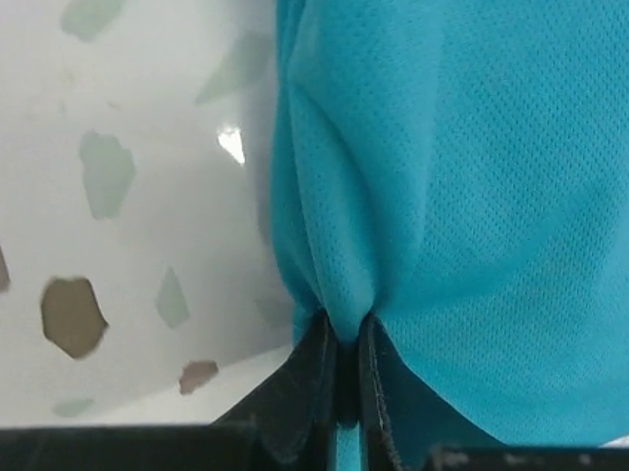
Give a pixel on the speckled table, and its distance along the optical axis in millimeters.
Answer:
[15, 119], 105 millimeters

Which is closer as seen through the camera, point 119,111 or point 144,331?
point 119,111

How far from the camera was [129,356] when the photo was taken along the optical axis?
13.5 centimetres

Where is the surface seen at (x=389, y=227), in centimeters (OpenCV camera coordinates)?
(1.7, -0.2, 12.9)

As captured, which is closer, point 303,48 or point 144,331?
point 303,48

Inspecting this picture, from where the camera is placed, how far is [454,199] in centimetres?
13.7

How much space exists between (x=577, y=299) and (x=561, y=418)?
0.169 feet

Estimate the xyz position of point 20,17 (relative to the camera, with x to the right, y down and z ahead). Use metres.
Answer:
(-0.048, -0.036, 0.099)

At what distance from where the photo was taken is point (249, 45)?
0.380 ft

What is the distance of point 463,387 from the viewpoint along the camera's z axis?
16.4cm

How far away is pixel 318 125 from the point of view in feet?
0.383

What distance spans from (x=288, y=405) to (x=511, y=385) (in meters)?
0.106

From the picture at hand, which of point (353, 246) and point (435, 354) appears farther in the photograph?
point (435, 354)

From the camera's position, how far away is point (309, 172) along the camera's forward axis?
0.119 m

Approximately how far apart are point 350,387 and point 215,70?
0.235ft

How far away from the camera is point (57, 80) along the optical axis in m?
0.105

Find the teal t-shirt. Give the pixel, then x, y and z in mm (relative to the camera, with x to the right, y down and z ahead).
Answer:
(534, 119), at (53, -28, 138)

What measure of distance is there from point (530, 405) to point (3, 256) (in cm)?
15.2

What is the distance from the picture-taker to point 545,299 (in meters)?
0.161
